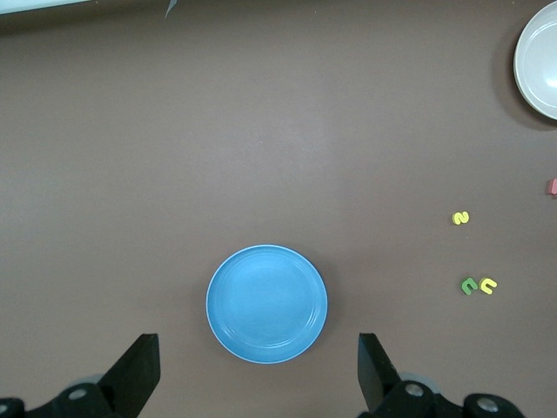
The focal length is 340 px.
> What's the straight-line gap from fingertip to the blue plate at (266, 303)? Tell me briefly.
The gap from the gripper tips to the blue plate at (266, 303) is around 41.2 cm.
